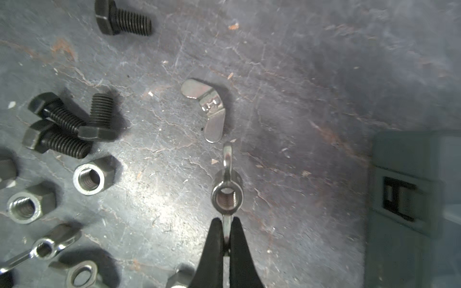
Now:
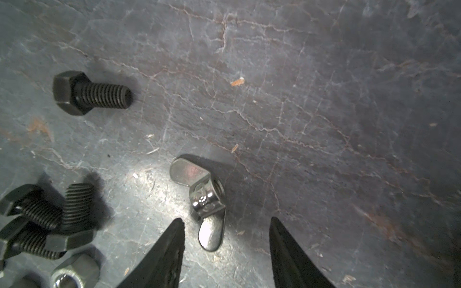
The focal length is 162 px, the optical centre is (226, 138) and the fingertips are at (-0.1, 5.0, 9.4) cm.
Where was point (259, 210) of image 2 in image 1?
[246, 123]
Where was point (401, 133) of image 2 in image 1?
[338, 72]
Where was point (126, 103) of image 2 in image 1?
[149, 31]
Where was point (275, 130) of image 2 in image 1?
[259, 64]
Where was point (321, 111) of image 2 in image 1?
[289, 53]
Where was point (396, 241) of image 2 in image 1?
[335, 145]
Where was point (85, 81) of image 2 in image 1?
[116, 7]
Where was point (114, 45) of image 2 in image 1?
out of view
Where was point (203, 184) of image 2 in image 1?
[209, 94]
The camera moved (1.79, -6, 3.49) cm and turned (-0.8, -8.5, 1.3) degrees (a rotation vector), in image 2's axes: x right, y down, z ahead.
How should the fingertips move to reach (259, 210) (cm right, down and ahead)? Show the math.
Same point in image 1: (246, 123)
Lens distortion: small
With the camera's turn undone = (246, 123) rotated by (0.8, 8.5, -1.3) degrees = (271, 119)
Shift in y = 119 − 210 = -91 px
Pixels from centre = 119 − 138 = -19 px
Depth = (focal length × move down − pixels from centre × move ahead) / shift = (162 × (-6) − (-19) × 3.49) / (-91) = (-972 − (-66.31)) / (-91) = -905.69 / (-91) = 10.0 cm
Right of the camera ≈ 2.0 cm
Down from the camera ≈ 4.2 cm
Offset = (right, down, depth) − fingertips = (2.0, 4.2, 10.0) − (-0.1, 5.0, 9.4) = (2.1, -0.8, 0.6) cm
Would the fingertips close on that exact spot? maybe
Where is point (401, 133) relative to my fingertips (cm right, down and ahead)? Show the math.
Same point in image 1: (338, 72)
Lens distortion: small
With the camera's turn undone = (338, 72) rotated by (0.8, 8.5, -1.3) degrees = (377, 58)
Shift in y = 58 − 133 = -75 px
Pixels from centre = 58 − 138 = -80 px
Depth = (focal length × move down − pixels from centre × move ahead) / shift = (162 × (-6) − (-80) × 3.49) / (-75) = (-972 − (-279.2)) / (-75) = -692.8 / (-75) = 9.2 cm
Right of the camera = (x − centre x) × depth / focal length = (401 − 226) × 9.2 / 162 = 9.9 cm
Down from the camera = (y − centre y) × depth / focal length = (133 − 138) × 9.2 / 162 = -0.3 cm
Offset = (right, down, depth) − fingertips = (9.9, -0.3, 9.2) − (-0.1, 5.0, 9.4) = (10.0, -5.3, -0.2) cm
Would the fingertips close on that exact spot? no
